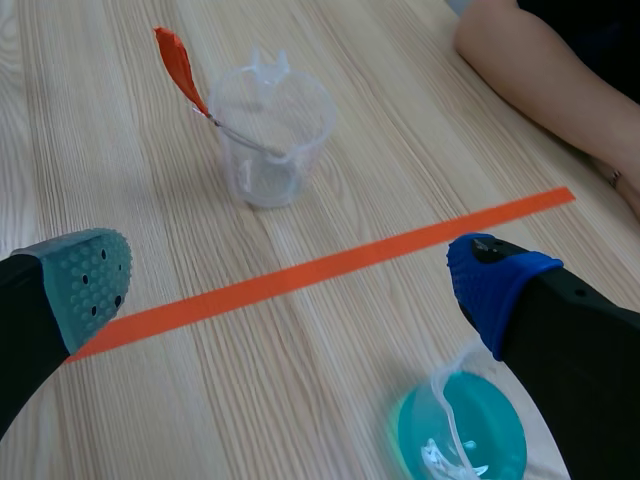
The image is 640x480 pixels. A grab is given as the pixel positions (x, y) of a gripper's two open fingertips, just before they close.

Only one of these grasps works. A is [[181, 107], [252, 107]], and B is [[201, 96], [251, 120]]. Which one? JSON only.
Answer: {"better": "B", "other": "misses"}

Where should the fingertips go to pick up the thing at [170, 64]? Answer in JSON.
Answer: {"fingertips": [[195, 123], [244, 123]]}

